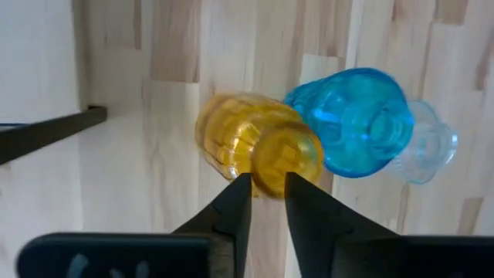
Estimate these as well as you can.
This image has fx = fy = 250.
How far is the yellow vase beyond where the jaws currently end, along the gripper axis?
0.5 centimetres.
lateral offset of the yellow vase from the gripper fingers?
Left by 0.7 centimetres.
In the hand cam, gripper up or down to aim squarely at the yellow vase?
Up.
